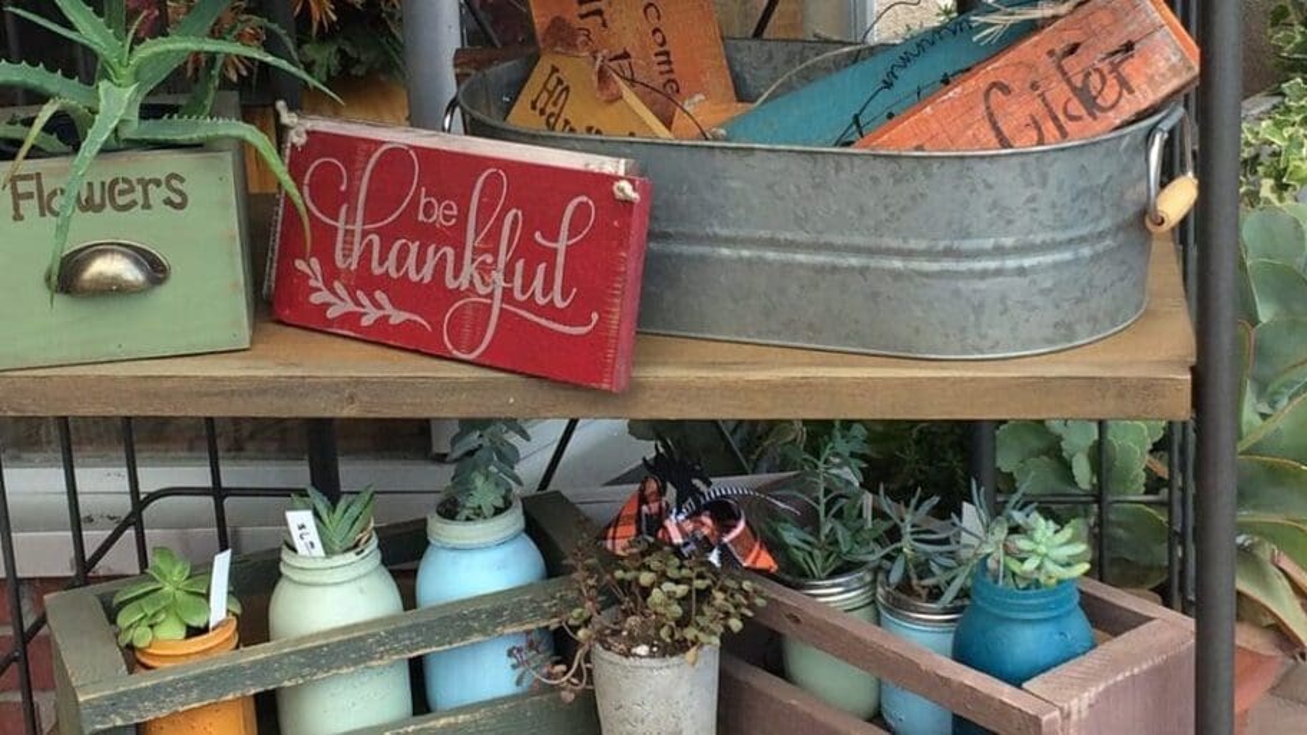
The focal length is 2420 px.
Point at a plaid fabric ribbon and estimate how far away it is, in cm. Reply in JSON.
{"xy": [690, 520], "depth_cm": 198.8}
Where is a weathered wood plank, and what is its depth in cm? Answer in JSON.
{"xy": [323, 655], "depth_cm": 193.9}
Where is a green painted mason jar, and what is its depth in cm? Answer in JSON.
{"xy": [821, 662], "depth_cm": 200.5}
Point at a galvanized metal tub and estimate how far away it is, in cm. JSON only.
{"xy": [877, 235], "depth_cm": 174.5}
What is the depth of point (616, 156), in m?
1.800
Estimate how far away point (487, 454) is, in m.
2.082
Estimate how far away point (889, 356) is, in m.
1.772
